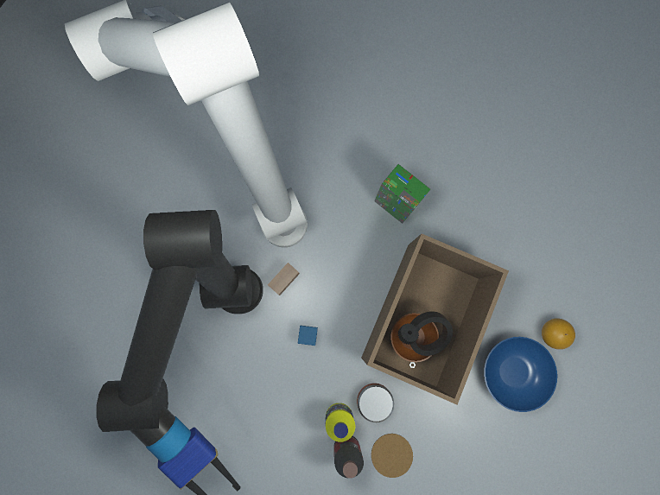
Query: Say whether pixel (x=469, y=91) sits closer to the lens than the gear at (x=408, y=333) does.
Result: No.
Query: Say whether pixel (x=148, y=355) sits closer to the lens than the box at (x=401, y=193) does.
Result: Yes.
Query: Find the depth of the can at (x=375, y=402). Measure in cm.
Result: Around 111.2 centimeters.
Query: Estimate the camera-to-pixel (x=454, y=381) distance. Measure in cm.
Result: Around 103.1 centimeters.
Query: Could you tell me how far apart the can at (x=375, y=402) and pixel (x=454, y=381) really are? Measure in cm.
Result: Around 19.5 centimeters.
